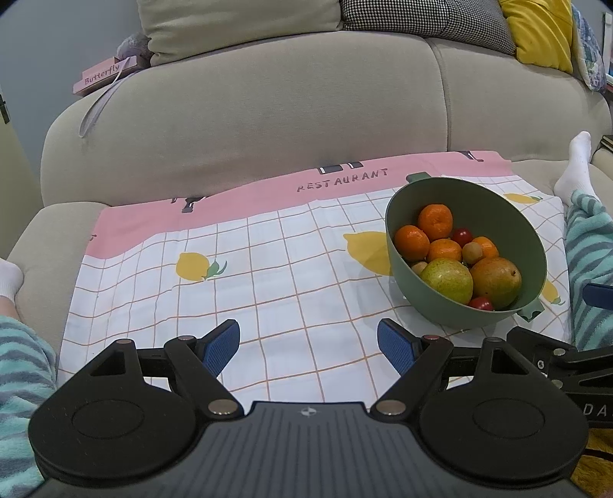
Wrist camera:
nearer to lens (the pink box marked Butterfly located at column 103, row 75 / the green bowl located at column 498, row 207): The green bowl.
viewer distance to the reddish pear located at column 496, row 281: 249 mm.
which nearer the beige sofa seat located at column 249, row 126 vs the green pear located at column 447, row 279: The green pear.
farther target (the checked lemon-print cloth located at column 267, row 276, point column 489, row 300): The checked lemon-print cloth located at column 267, row 276.
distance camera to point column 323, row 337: 284 mm.
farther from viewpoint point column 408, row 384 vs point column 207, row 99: Point column 207, row 99.
